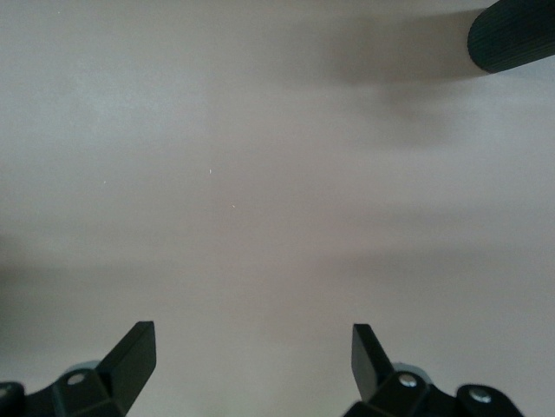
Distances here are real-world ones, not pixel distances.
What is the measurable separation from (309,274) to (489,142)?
14.43 inches

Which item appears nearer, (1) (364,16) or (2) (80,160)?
(1) (364,16)

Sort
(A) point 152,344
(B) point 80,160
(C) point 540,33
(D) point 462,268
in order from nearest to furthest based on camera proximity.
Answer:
(A) point 152,344, (C) point 540,33, (B) point 80,160, (D) point 462,268

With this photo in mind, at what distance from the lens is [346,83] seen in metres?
0.518

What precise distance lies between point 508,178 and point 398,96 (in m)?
0.233

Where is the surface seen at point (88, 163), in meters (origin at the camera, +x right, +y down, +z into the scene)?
(-0.306, -0.074, 0.534)

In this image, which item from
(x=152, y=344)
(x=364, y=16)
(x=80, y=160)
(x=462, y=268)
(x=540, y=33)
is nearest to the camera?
(x=152, y=344)

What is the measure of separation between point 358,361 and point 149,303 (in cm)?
52.6

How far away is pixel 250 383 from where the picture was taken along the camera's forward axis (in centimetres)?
62.1

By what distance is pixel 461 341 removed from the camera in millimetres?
611

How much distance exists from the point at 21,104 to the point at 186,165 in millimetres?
267

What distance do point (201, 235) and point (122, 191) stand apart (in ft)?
0.479

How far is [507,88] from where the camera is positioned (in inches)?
20.63

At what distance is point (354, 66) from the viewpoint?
0.513 m

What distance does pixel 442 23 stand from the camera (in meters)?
0.503

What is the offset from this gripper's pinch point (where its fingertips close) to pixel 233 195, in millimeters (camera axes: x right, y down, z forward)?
(-64, -82, 385)

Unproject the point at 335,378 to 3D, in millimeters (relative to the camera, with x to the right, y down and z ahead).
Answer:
(103, 314, 622)

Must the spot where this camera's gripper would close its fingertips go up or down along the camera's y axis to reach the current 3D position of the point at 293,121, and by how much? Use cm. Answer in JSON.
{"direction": "up", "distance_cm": 19.9}

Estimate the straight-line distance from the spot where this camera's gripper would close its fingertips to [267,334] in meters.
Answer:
0.467

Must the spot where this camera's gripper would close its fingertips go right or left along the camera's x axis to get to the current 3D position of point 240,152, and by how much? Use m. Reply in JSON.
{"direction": "left", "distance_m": 0.051}

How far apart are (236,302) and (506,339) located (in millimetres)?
499

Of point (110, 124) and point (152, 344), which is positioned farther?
point (110, 124)

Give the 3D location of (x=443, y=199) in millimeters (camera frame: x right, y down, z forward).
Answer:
(273, -17, 557)

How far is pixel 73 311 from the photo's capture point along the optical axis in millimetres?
585

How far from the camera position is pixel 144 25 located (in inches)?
19.51

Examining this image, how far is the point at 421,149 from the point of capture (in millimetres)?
540

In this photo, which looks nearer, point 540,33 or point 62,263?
point 540,33
